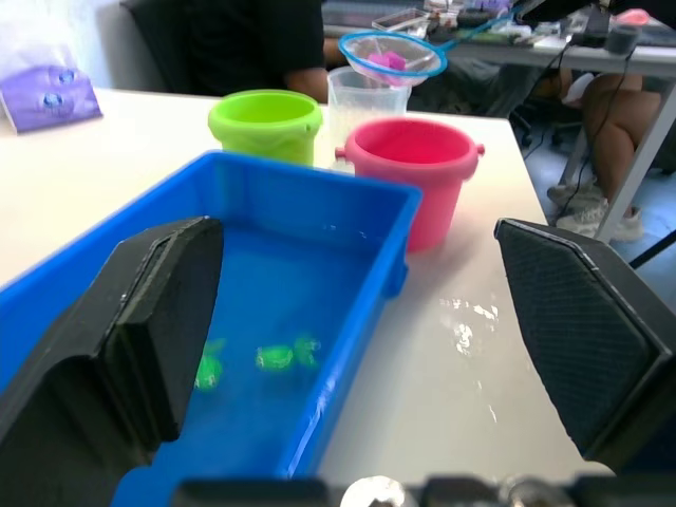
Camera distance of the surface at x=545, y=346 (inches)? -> About 3.1 inches
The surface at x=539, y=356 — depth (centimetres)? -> About 8.1 centimetres
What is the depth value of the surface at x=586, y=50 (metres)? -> About 0.968 metres
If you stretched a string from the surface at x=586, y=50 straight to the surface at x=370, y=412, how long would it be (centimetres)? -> About 109.7 centimetres
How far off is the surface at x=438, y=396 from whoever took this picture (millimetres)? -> About 250 millimetres
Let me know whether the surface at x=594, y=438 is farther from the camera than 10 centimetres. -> No
